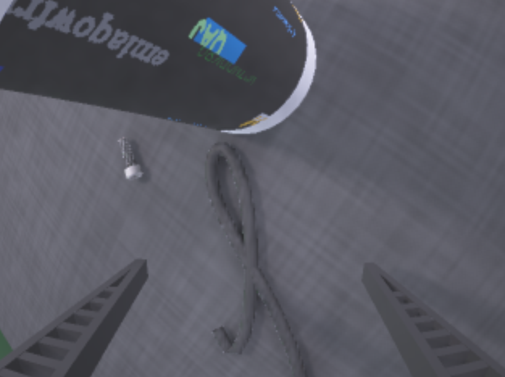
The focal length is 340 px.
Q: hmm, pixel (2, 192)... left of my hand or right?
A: Pretty sure it's left.
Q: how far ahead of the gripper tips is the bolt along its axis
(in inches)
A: I'd say 2.4 inches.
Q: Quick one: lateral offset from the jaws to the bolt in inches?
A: Around 2.7 inches to the left.
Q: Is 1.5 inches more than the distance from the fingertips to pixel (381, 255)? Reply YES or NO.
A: NO
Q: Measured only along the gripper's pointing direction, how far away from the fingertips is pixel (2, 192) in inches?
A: 5.1 inches ahead.
